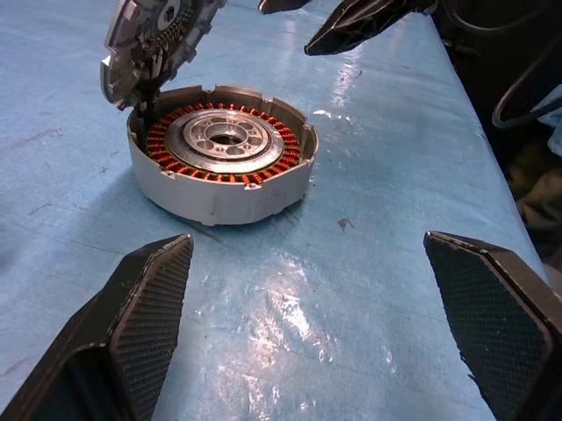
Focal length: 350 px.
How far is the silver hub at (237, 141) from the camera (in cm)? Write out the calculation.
Real size ~ 5.8 cm
Edge pixels: (165, 141), (283, 141)
Size in the image = 283 - 165 = 118 px
Distance = focal length * real size / size in the image = 350 * 5.8 / 118 = 17.2 cm
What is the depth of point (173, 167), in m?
0.15
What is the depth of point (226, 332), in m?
0.13
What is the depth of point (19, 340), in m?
0.11
